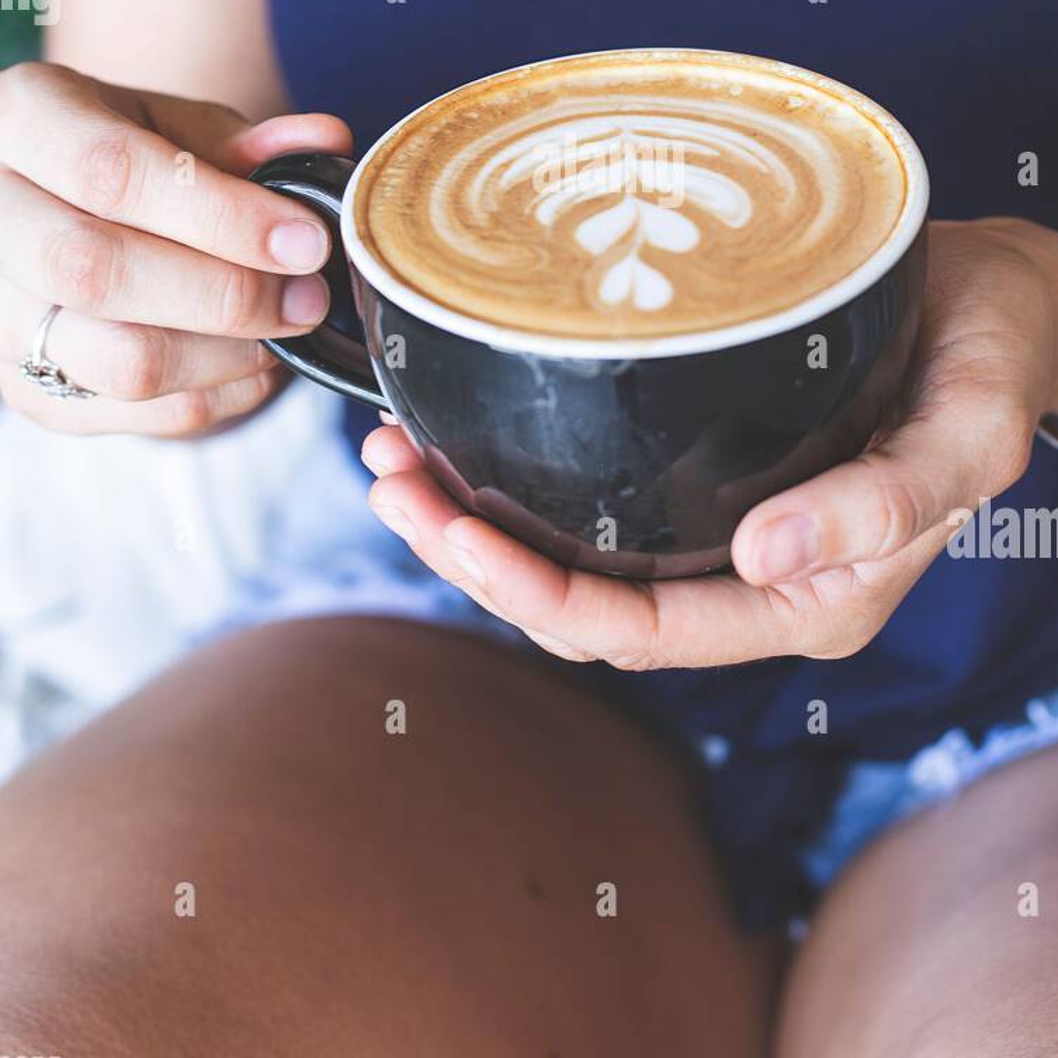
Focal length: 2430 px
Input: For this image, determine the depth of the black ceramic cup.
Output: That's 440 millimetres.
Input: What's the black ceramic cup's width?
Output: Just about 118 millimetres.
Input: The coffee at (627, 291) — how wide is it in reality?
Output: 100 millimetres
